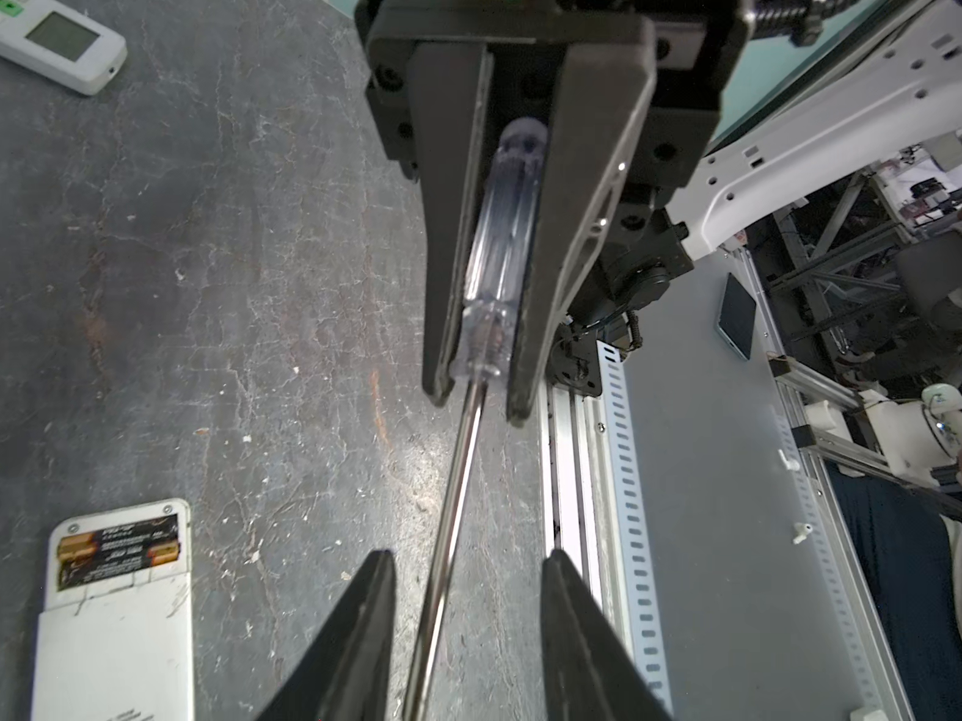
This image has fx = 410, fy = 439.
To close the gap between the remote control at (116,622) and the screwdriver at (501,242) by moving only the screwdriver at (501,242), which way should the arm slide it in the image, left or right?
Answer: Left
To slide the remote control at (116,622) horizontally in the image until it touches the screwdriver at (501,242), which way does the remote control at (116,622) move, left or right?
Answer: Right
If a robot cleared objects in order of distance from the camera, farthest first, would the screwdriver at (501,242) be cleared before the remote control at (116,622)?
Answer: No
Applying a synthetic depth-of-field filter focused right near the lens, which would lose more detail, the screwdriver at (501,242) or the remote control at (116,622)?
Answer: The remote control
